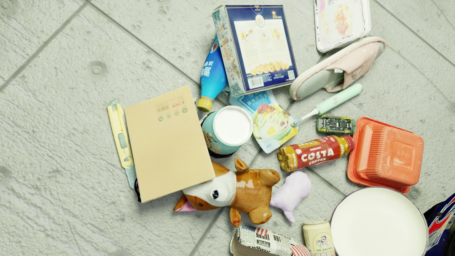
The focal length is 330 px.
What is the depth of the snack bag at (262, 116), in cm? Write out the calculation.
Endpoints: (229, 95), (270, 152)
True span ≈ 15.9 cm
Apparent span = √((270 − 229)² + (152 − 95)²) = 70 px
Depth = focal length × true span / apparent span = 330 × 15.9 / 70 = 75.0 cm
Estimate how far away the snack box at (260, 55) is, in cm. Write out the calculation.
Endpoints: (244, 4), (263, 90)
True span ≈ 19.0 cm
Apparent span = √((263 − 244)² + (90 − 4)²) = 88 px
Depth = focal length × true span / apparent span = 330 × 19.0 / 88 = 71.2 cm
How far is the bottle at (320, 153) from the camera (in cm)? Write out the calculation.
Endpoints: (278, 161), (354, 142)
True span ≈ 17.6 cm
Apparent span = √((354 − 278)² + (161 − 142)²) = 78 px
Depth = focal length × true span / apparent span = 330 × 17.6 / 78 = 74.5 cm
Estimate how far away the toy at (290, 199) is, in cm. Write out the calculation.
Endpoints: (306, 174), (279, 208)
True span ≈ 9.6 cm
Apparent span = √((306 − 279)² + (208 − 174)²) = 43 px
Depth = focal length × true span / apparent span = 330 × 9.6 / 43 = 73.7 cm
